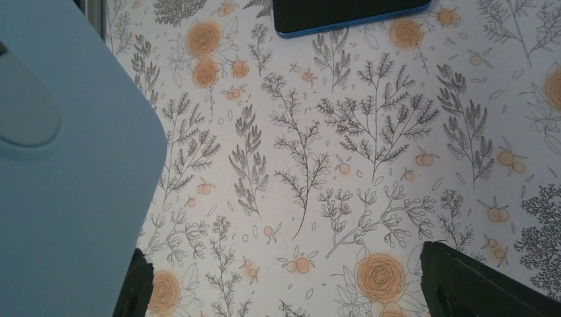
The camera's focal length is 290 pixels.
The horizontal and vertical correction to target the phone is 1 centimetre to the right and 8 centimetres up.
Along the gripper's pointing direction, the phone lies ahead of the fingertips by 24 centimetres.
